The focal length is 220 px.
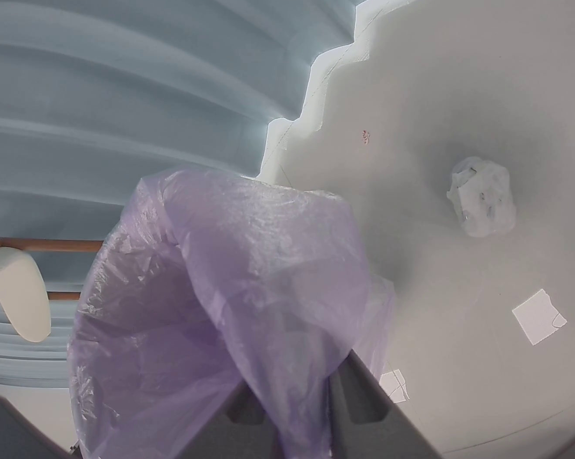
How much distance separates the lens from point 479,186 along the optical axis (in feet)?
0.648

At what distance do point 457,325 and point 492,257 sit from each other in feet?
0.370

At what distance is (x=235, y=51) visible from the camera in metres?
0.380

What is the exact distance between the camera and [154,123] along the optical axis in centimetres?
42.7

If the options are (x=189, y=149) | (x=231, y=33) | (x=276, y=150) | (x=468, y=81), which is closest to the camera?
(x=468, y=81)

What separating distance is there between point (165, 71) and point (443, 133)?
54.2cm

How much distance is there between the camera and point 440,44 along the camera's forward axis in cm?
28.0

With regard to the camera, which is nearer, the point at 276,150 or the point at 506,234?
the point at 506,234

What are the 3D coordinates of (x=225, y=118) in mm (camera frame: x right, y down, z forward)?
(-162, -278, 525)

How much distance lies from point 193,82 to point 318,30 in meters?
0.301

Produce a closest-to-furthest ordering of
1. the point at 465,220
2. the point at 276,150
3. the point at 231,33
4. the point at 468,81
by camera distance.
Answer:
the point at 465,220 < the point at 468,81 < the point at 231,33 < the point at 276,150

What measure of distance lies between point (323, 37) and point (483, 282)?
579mm

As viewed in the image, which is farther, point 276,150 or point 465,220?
point 276,150

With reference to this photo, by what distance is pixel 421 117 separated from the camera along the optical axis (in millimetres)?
320

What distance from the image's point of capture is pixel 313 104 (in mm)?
541

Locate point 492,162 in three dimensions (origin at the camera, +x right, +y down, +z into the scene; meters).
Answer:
(0.264, -0.087, 0.213)

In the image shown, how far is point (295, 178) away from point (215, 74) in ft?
0.998

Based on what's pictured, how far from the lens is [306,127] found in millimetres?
553

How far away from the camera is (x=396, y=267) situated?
346mm

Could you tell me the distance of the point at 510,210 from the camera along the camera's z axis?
0.199 meters

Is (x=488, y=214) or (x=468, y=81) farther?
(x=468, y=81)

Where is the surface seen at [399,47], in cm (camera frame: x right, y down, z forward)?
(22.6, -38.2, 34.8)

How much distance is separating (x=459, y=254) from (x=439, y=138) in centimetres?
18.7
